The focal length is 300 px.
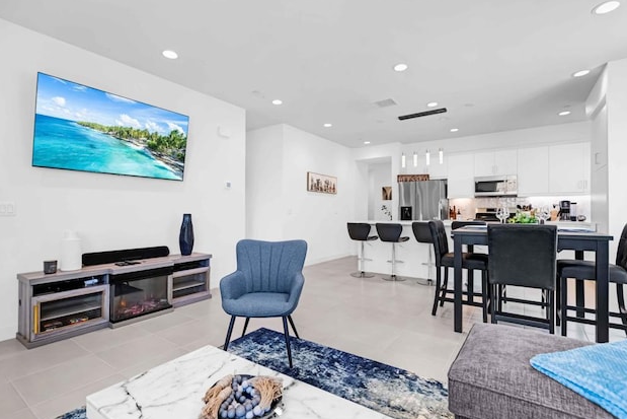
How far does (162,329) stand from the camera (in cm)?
292

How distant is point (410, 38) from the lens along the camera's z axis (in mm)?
2928

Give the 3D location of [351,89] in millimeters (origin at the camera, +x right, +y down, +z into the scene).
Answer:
(533, -1651, 4182)

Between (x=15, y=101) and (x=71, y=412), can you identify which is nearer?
(x=71, y=412)

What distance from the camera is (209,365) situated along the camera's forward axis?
4.88 feet

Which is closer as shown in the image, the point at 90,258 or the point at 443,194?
the point at 90,258

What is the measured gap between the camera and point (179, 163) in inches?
155

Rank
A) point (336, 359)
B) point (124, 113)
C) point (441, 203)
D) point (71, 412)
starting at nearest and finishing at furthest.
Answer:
point (71, 412), point (336, 359), point (124, 113), point (441, 203)

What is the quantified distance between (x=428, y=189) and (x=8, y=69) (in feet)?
22.3

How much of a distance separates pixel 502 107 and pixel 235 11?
4.28 meters

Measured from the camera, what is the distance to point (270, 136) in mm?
5996

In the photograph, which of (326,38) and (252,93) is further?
(252,93)

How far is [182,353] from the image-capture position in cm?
241

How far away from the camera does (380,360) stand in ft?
7.49

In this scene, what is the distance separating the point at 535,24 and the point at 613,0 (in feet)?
1.64

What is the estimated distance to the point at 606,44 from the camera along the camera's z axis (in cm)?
304

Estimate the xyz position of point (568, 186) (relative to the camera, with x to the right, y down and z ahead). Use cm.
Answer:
(470, -43, 558)

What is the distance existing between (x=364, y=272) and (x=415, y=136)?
10.8 ft

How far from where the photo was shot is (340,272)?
5630mm

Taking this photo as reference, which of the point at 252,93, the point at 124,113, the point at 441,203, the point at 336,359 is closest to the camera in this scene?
the point at 336,359

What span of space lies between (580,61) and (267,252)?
4.01 m

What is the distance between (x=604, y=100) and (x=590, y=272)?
7.67 ft

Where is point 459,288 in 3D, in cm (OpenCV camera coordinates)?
(142, 77, 294)
